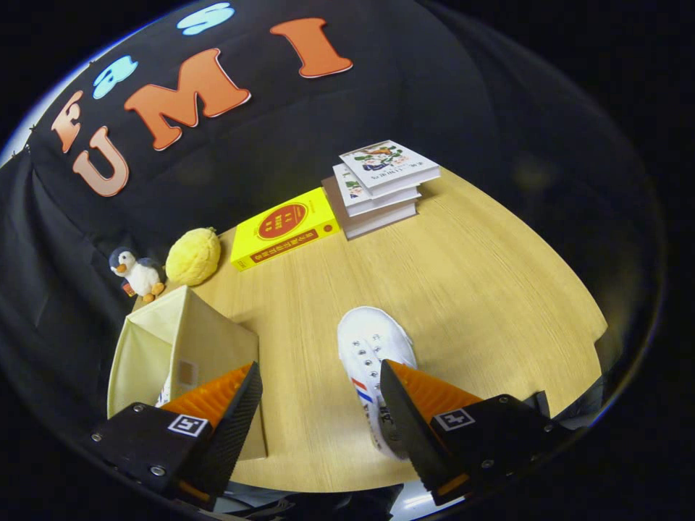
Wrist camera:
### i need the depth for the pale storage box at (185, 340)
[1] 6.8 centimeters
[2] 11.8 centimeters
[3] 20.4 centimeters
[3] 20.4 centimeters

### camera to the wooden table at (483, 289) distance pls
[1] 20.4 centimeters
[2] 31.5 centimeters
[2] 31.5 centimeters

### What's the range from the camera to the white shoe at (371, 354)?
[1] 24.6 centimeters
[2] 50.9 centimeters
[1] 24.6 centimeters

### Range to the spot at (246, 272)?
[1] 27.1 centimeters
[2] 50.0 centimeters
[2] 50.0 centimeters

### Checking: how far is the yellow book at (283, 227) from my camera right now?
[1] 89.1 centimeters
[2] 52.0 centimeters
[2] 52.0 centimeters

### How far away from the viewer does the yellow plush ball at (194, 257) sit?
[1] 122.3 centimeters
[2] 48.1 centimeters
[3] 195.1 centimeters
[4] 76.7 centimeters
[2] 48.1 centimeters

### Roughly how far is the spot at (246, 272) from the small penguin toy at (137, 273) in the actual scene?
[1] 112.5 centimeters
[2] 26.6 centimeters
[3] 69.5 centimeters
[4] 43.0 centimeters
[4] 43.0 centimeters

